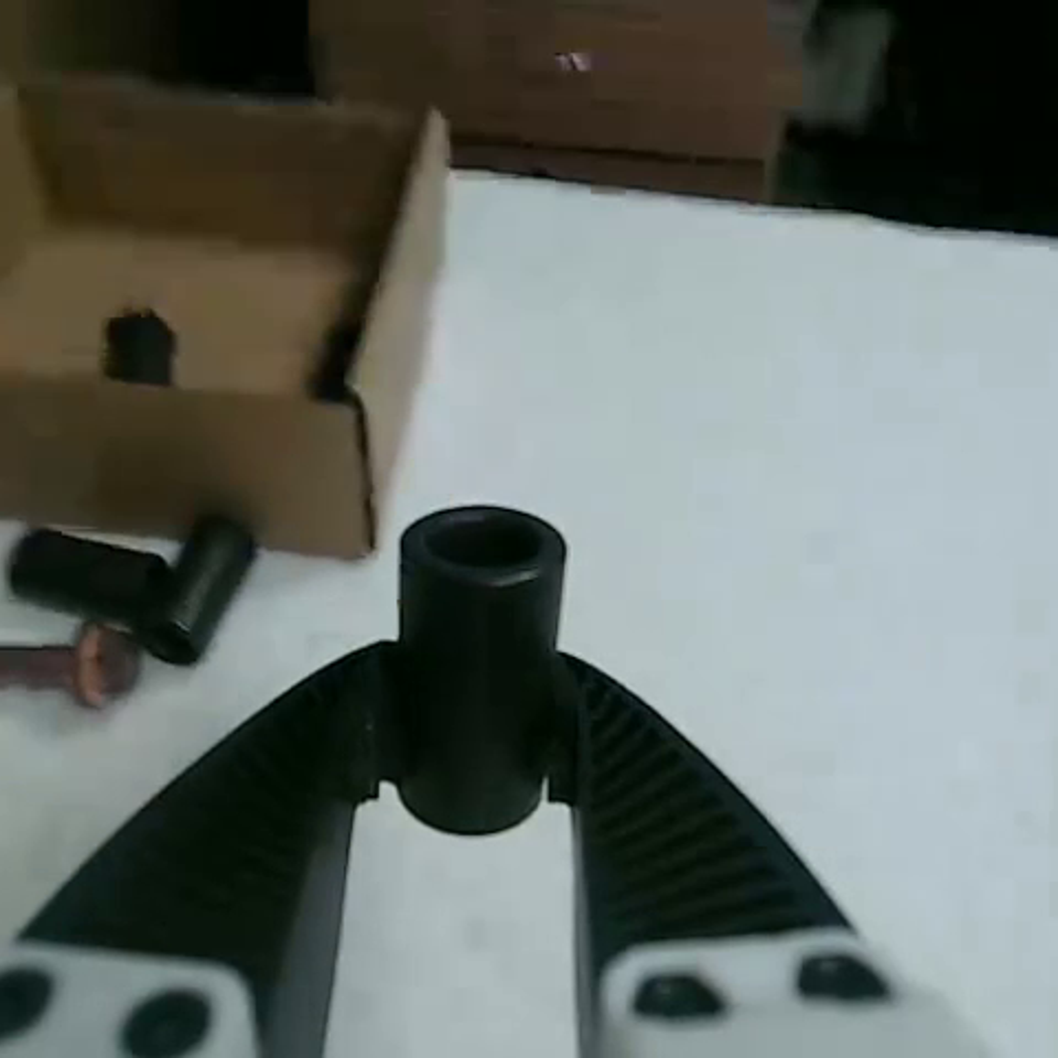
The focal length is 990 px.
1. Which direction on screen, down or up, brings the bolt at (x=100, y=666) to the cardboard box at (x=272, y=225)?
up
2. what move in the camera's directions, left/right, up/down and forward/back, gets the matte black cylindrical sleeve at (x=477, y=651) to where the cardboard box at (x=272, y=225) is? Answer in centimeters. Positive means right and up and forward.
-8.2, 12.5, 25.2
3. Measured against the matte black cylindrical sleeve at (x=477, y=651), does the bolt at (x=100, y=666) sit left or right in the frame?
left
4. In terms of width, is the matte black cylindrical sleeve at (x=477, y=651) larger than 0.76cm? Write 1 for yes and 0 for no.
1
5. Measured from the camera, is the cardboard box at (x=272, y=225) closer or farther than the bolt at (x=100, y=666)?
farther
